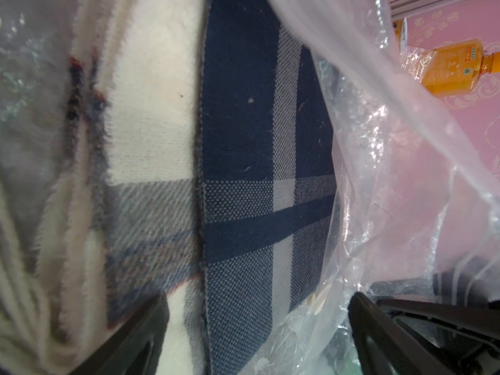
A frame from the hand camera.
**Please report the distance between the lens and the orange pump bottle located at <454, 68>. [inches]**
Roughly 16in.

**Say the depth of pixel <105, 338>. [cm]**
Roughly 9cm.

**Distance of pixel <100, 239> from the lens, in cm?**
Roughly 9cm.

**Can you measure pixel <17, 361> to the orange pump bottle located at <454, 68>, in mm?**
Roughly 680mm.

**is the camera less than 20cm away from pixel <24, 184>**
Yes.

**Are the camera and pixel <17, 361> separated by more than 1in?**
Yes.

